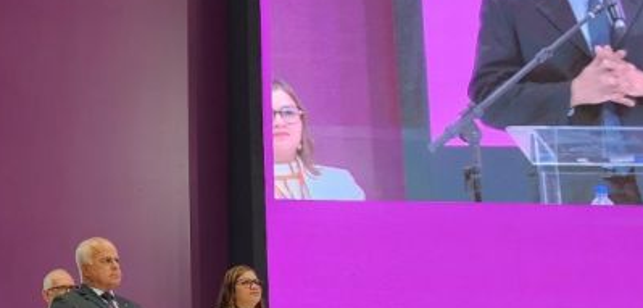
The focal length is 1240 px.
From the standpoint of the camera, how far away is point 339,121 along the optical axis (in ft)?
19.1

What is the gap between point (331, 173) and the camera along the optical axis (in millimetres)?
5780

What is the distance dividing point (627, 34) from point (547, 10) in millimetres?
401

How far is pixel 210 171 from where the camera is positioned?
6.51 metres

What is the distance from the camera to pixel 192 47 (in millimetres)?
6630

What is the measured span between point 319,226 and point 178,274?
1.04m

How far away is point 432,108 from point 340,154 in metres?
0.48

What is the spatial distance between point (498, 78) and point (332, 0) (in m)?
0.86

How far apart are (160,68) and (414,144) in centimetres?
154

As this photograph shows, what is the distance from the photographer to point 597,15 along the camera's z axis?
6.05 meters

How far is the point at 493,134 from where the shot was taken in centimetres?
585

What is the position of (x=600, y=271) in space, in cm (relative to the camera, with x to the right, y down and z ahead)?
(129, 55, 584)

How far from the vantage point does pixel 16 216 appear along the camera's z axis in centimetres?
624

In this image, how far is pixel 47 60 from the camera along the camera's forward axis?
21.1ft

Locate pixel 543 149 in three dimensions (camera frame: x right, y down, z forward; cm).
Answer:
(103, -2, 585)

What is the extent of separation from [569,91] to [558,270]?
0.83m

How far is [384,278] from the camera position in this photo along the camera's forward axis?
5.72 metres

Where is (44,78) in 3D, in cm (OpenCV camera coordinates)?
(-144, -40, 642)
